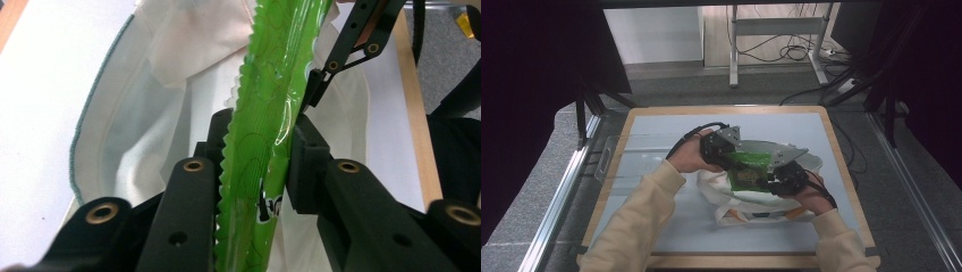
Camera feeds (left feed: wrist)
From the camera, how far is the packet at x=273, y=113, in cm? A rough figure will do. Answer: Estimated at 8 cm.
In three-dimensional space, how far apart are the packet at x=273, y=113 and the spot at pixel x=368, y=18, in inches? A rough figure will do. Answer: It's about 4 in.
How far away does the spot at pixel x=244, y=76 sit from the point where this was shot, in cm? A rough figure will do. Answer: Depth: 8 cm.
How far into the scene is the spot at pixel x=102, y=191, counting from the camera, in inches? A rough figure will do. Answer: About 6 in.
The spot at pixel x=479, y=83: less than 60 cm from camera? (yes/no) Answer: yes
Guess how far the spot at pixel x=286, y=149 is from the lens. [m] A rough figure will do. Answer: 0.09 m.
